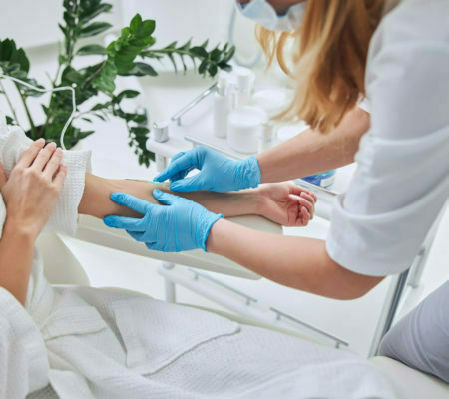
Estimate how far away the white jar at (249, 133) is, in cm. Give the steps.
Opposite edges: (247, 105), (247, 154)
Real size ≈ 12.7 cm
Size in pixels = 154 - 105 = 49 px
Focal length ≈ 480 px
Distance = focal length · real size / size in pixels = 480 · 12.7 / 49 = 124.4 cm
